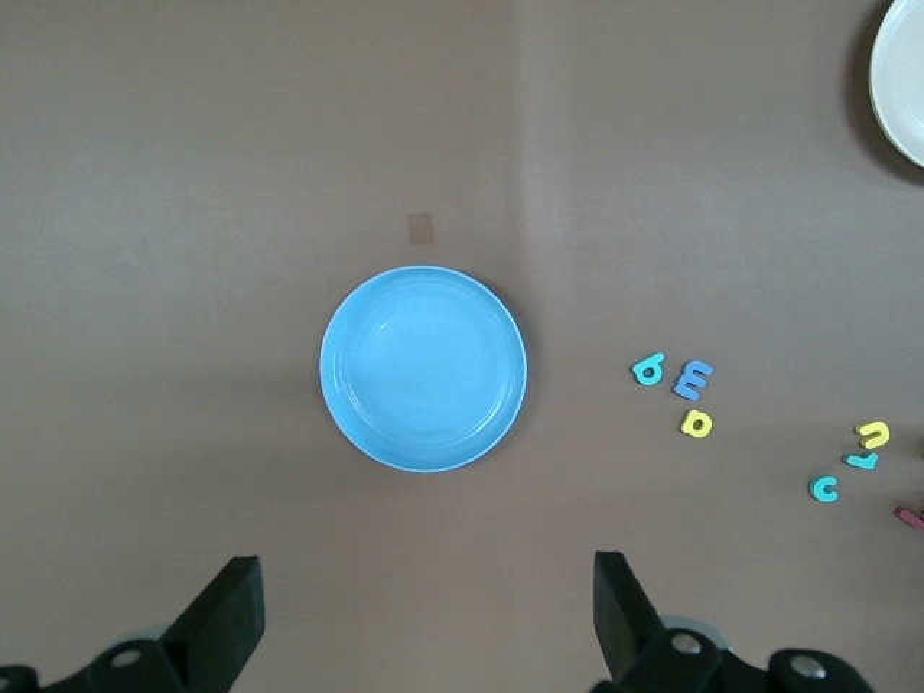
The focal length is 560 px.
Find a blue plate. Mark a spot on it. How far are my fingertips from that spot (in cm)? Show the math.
Where the fingertips would meet: at (431, 564), depth ≈ 16.4 cm
Blue plate: at (423, 370), depth ≈ 54.9 cm
Forward = object depth - fingertip depth = 54.9 - 16.4 = 38.5 cm
Right of the fingertips ≈ -3.2 cm
Down from the fingertips ≈ -4.5 cm
Straight-line distance = √(forward² + right² + down²) = √(38.5² + (-3.2)² + (-4.5)²) = 38.9 cm
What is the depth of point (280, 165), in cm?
54.0
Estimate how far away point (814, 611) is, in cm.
55.5
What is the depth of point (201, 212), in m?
0.550
